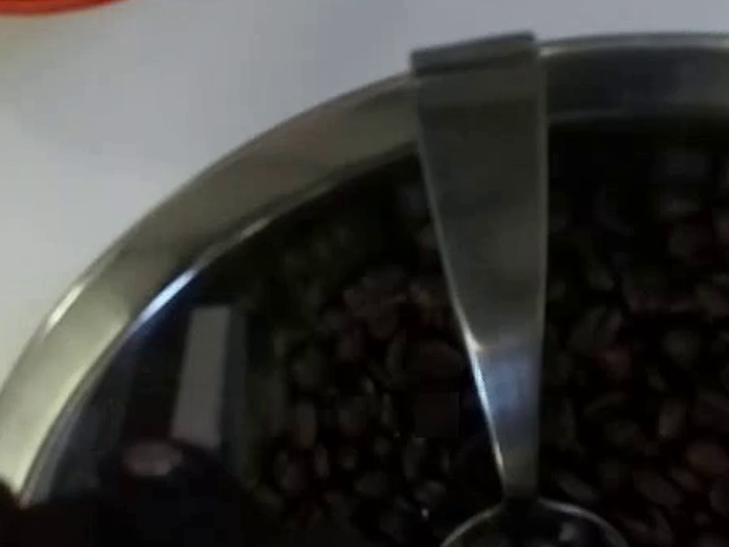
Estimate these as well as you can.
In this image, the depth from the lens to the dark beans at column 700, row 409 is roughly 8.2 inches.
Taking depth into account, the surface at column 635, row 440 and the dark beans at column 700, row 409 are 0.5 inches apart.
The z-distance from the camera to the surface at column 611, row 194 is 7.6 inches.
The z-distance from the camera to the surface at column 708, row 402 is 8.2 inches.
